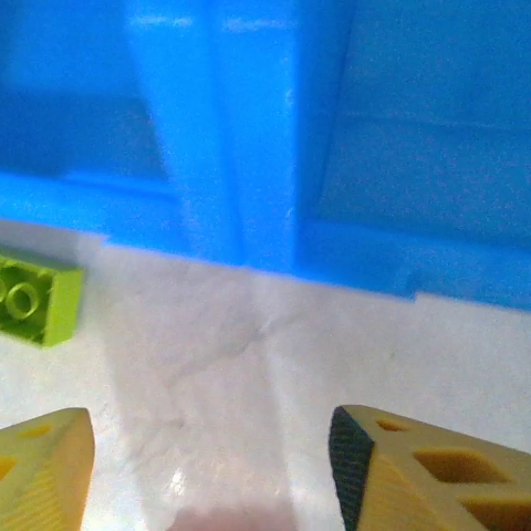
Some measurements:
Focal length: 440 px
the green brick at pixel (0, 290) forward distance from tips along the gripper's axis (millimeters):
84
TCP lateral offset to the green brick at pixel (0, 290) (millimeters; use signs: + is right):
-84
